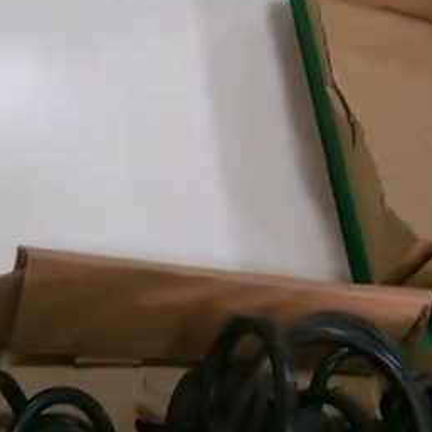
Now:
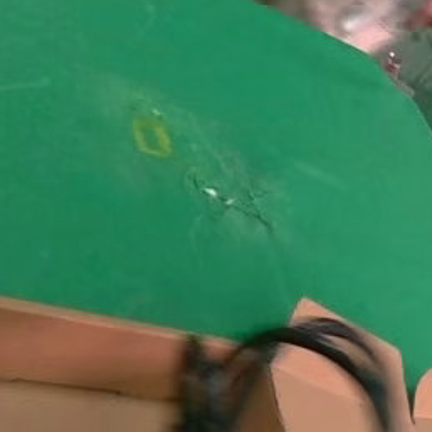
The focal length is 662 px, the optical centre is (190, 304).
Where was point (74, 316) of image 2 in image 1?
out of view
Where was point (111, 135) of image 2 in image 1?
out of view
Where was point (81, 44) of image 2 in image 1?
out of view
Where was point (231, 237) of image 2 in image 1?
out of view
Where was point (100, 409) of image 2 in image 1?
out of view
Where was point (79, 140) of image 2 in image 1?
out of view
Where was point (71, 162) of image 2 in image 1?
out of view
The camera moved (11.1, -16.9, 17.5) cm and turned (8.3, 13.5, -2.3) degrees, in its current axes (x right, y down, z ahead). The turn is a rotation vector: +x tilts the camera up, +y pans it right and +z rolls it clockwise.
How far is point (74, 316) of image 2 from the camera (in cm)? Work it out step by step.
In image 1: out of view, so can't triangulate
Depth by eye ≈ 29.4 cm
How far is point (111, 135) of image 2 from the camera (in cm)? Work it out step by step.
In image 1: out of view, so can't triangulate
Depth by eye ≈ 47.6 cm
